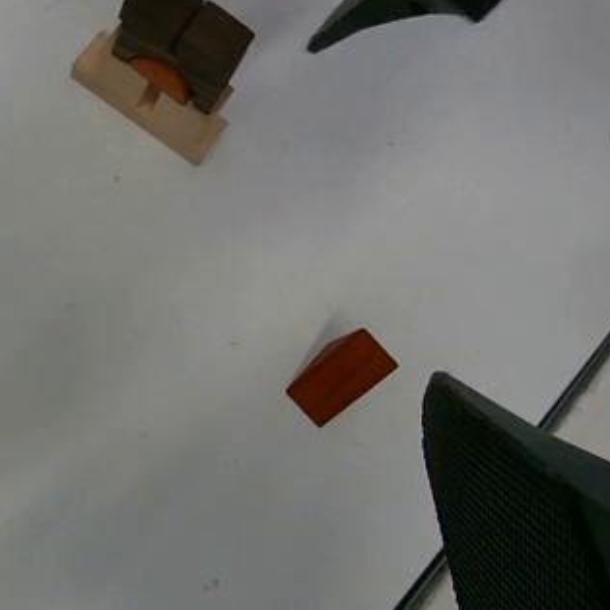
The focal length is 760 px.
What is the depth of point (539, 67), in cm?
56.1
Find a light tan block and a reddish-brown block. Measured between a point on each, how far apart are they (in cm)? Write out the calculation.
Light tan block: at (185, 131), depth ≈ 42.2 cm
Reddish-brown block: at (350, 364), depth ≈ 41.4 cm
Offset in the image plane ≈ 15.7 cm
Depth offset = 42.2 - 41.4 = 0.8 cm
Straight-line distance = sqrt(offset in the image plane^2 + depth offset^2) = sqrt(15.7^2 + 0.8^2) = 15.7 cm
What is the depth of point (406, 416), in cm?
45.1
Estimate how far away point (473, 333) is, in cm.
48.1
